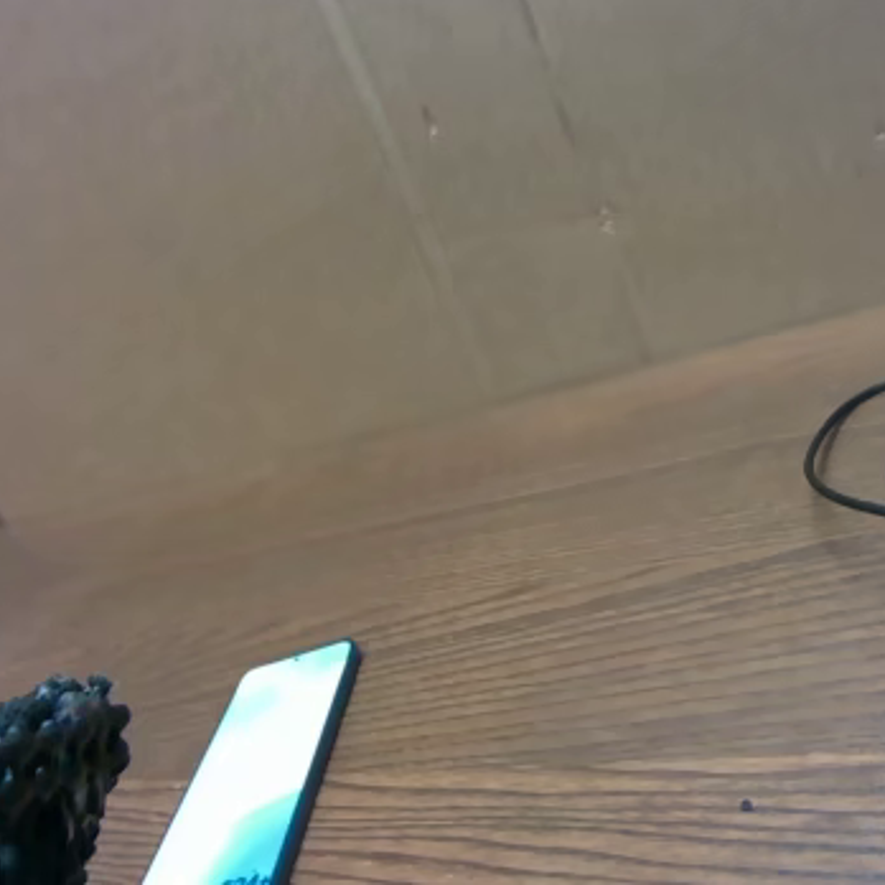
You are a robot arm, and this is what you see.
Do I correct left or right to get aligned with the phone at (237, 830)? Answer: That's left.
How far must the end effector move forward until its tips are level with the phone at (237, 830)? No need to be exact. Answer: Looks like 0.18m.
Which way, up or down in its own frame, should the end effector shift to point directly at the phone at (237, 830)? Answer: The gripper should go down.
